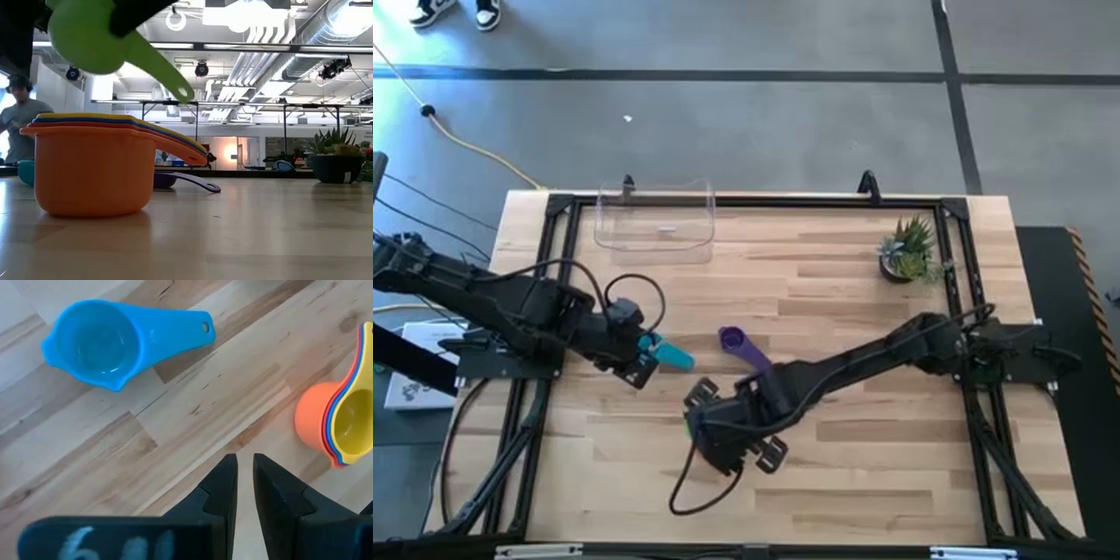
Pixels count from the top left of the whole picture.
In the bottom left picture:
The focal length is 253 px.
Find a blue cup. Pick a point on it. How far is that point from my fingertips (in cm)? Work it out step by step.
Where the fingertips would meet: pixel (248, 466), depth ≈ 11.0 cm
Blue cup: pixel (114, 337), depth ≈ 20.6 cm
Ahead = object depth - fingertip depth = 20.6 - 11.0 = 9.6 cm
Right of the fingertips ≈ -10.1 cm
Down from the fingertips ≈ -8.8 cm
Total distance = √(ahead² + right² + down²) = √(9.6² + (-10.1)² + (-8.8)²) = 16.5 cm
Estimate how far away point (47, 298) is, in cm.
19.3
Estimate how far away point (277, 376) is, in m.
0.28
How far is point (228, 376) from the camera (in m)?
0.26
